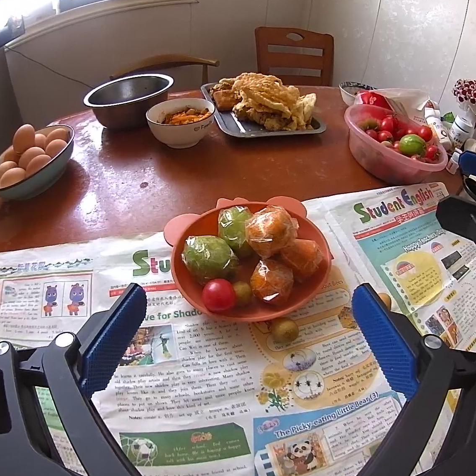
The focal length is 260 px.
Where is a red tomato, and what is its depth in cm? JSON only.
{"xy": [218, 297], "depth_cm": 19.7}
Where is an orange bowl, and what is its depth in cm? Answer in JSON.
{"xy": [181, 227], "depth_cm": 25.7}
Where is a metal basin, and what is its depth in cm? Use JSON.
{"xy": [114, 98], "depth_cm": 46.4}
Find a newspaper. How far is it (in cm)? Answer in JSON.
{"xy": [211, 406], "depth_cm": 16.5}
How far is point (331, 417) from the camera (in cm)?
16.0
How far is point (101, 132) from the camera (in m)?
0.434
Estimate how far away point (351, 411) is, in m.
0.163
